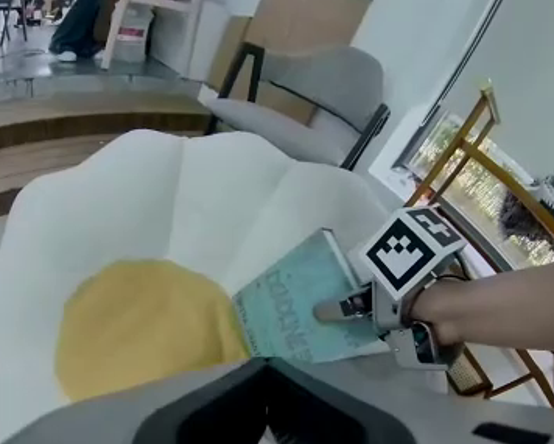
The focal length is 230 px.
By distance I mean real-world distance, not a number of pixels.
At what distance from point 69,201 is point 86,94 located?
104.6cm

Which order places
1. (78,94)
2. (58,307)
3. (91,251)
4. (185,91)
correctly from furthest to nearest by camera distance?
(185,91) > (78,94) > (91,251) > (58,307)

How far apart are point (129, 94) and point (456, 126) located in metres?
1.601

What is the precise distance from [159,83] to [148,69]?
264 mm

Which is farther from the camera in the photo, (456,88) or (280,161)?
(456,88)

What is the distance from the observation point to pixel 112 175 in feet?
1.365

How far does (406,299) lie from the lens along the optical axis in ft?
0.734

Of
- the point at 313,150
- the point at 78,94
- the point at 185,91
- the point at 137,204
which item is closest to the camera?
the point at 137,204

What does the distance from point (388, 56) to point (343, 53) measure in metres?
0.166

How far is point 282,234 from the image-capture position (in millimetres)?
501

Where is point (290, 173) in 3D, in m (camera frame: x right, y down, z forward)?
(0.030, -0.109, 0.528)

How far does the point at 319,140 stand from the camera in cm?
75.5

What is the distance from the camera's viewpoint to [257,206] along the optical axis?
0.522 meters

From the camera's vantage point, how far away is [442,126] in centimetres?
88.7

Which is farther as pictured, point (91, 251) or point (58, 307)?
point (91, 251)

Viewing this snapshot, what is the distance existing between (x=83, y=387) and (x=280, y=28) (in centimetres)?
144.2

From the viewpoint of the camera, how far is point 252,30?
3.603 feet

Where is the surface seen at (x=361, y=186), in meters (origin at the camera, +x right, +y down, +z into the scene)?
(0.191, -0.082, 0.518)

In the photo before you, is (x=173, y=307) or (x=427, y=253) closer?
(x=427, y=253)

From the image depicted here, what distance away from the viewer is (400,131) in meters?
0.826

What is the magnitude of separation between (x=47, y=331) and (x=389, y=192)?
1.031 meters

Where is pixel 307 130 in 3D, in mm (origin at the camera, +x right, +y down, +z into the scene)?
(109, -326, 814)

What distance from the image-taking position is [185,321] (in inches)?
15.92
